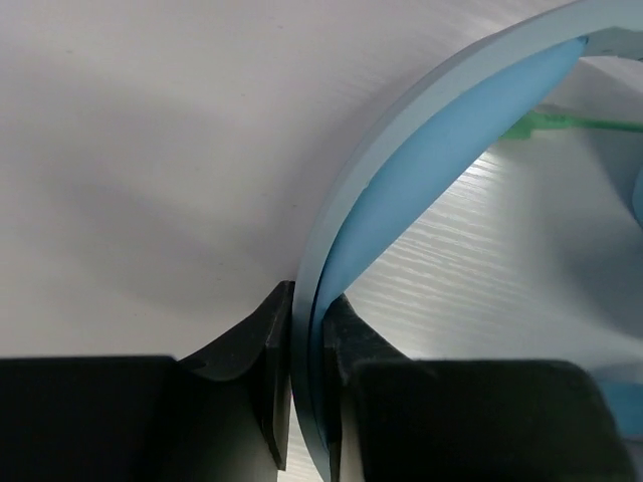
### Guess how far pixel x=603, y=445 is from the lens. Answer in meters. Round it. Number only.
0.03

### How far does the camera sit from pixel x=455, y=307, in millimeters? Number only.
157

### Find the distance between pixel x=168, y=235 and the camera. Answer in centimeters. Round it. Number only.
14

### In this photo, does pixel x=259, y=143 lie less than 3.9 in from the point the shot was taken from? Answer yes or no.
No.

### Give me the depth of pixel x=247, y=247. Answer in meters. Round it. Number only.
0.15

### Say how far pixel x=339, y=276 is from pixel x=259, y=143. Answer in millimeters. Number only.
60

